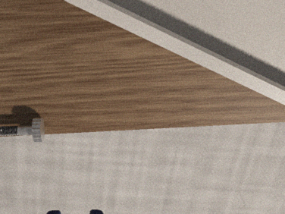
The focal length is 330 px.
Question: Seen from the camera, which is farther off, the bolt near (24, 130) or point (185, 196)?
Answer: Point (185, 196), I'd say.

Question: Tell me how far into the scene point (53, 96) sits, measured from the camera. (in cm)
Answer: That's 15.5 centimetres.

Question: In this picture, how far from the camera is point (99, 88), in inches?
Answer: Roughly 6.2 inches from the viewpoint.

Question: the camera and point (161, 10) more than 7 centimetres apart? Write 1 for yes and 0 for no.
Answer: 1

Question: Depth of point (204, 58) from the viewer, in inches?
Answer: 5.0 inches, roughly.

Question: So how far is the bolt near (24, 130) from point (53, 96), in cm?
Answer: 2.1 centimetres

